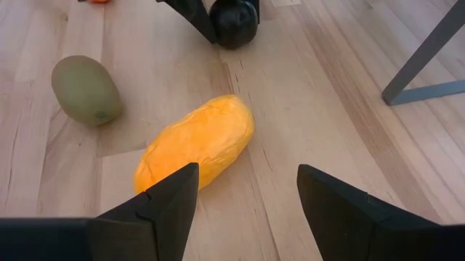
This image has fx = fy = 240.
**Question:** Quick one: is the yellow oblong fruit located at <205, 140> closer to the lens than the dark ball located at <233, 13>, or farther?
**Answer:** closer

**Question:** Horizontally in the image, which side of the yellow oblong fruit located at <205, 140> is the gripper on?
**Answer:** right

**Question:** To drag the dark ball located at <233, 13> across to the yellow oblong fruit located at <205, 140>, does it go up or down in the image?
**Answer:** down

